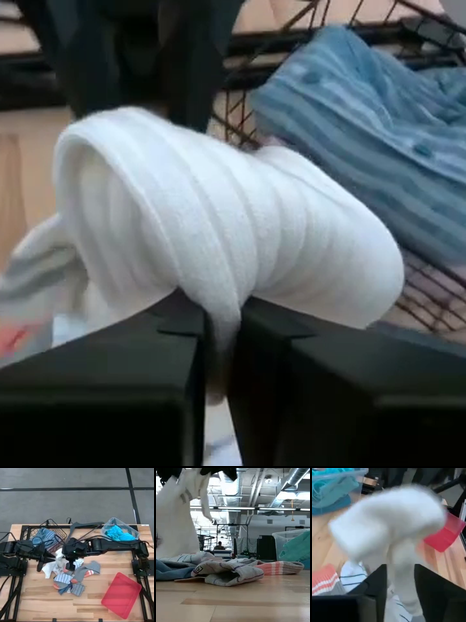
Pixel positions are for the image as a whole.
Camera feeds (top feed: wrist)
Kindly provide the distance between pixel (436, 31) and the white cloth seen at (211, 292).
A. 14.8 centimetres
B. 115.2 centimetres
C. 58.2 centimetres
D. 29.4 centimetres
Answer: C
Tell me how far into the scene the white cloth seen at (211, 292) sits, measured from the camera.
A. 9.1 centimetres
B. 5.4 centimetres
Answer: A
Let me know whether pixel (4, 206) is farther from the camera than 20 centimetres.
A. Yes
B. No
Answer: A
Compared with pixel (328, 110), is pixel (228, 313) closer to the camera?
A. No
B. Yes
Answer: B
